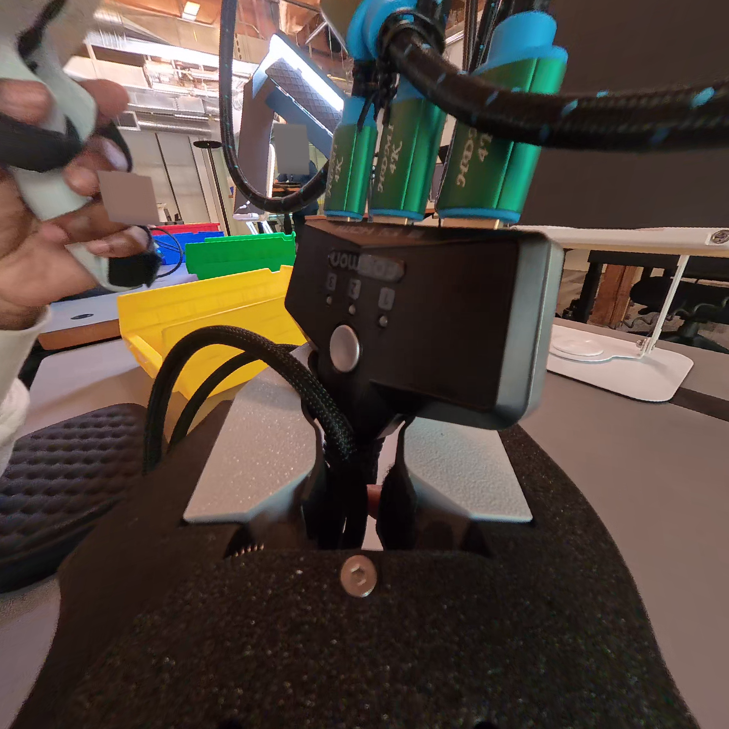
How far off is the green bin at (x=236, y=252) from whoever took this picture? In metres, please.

It's 0.818 metres away.

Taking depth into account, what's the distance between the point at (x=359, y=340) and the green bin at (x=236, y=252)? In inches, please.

I get 33.9 inches.

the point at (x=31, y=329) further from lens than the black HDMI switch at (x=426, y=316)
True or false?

True.

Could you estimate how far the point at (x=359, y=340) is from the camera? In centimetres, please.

8.4 centimetres, roughly.

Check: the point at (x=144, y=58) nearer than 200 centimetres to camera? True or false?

False.

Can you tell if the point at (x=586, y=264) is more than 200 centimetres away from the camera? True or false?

True.

